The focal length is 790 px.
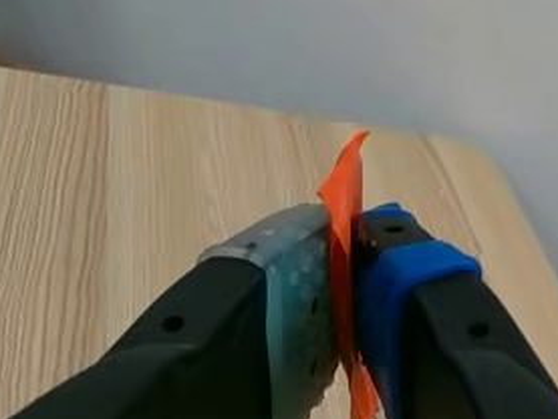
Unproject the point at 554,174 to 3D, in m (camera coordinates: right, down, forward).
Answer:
(0.293, -0.038, 0.808)

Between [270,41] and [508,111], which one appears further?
[270,41]

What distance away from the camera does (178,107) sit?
0.739 m

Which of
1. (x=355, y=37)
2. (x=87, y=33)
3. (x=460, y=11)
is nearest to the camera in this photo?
(x=460, y=11)

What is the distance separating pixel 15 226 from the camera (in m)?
0.581

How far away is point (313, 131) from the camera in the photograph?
768 mm

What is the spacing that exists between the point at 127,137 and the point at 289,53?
0.254 m

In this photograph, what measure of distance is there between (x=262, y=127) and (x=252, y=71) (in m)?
0.171

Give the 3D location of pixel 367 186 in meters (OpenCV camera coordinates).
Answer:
(0.082, -0.021, 0.724)

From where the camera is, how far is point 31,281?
54.8cm

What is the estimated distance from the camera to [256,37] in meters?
0.878

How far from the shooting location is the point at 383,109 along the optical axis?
859mm

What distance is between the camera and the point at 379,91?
85.1 centimetres

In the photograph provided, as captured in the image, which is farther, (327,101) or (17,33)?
(17,33)

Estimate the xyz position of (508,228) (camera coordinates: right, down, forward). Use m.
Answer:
(0.219, 0.018, 0.733)

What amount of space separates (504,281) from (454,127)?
0.222m

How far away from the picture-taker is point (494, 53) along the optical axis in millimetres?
773

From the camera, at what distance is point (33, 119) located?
0.674 meters

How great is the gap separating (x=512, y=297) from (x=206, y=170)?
281mm

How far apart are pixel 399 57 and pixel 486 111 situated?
107mm

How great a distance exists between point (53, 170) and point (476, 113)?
422mm

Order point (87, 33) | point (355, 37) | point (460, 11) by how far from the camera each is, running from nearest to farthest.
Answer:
point (460, 11) → point (355, 37) → point (87, 33)
